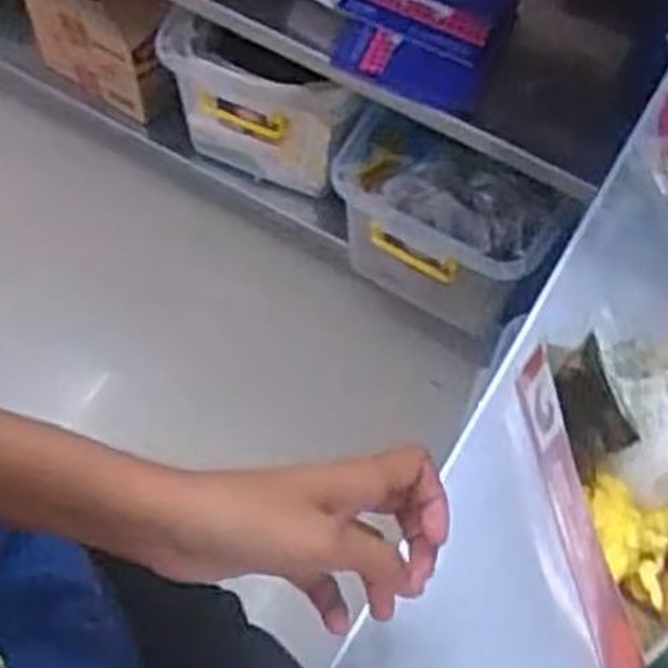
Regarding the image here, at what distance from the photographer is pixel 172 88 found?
4.939 ft

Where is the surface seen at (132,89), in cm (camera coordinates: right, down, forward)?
(-29.9, -36.5, 158.8)

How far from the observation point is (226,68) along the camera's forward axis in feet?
4.50

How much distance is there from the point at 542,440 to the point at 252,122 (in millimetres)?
940

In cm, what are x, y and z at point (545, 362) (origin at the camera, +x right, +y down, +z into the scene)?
(11.9, 1.6, 60.0)

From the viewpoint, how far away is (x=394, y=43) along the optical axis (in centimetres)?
125.1

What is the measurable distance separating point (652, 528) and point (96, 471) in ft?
1.02

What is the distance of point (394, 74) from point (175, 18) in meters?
0.31

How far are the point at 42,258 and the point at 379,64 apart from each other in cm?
103.7

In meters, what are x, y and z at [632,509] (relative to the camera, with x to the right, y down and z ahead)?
(0.159, 0.093, 0.568)

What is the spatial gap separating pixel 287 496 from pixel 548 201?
0.95m

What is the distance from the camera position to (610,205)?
70.9 cm

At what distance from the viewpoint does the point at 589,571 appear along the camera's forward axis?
56.7cm

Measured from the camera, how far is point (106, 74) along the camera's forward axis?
1.62 meters

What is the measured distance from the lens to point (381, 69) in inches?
48.87

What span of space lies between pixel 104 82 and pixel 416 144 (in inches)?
23.32

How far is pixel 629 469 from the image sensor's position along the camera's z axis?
562mm

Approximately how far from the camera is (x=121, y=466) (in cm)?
40.7
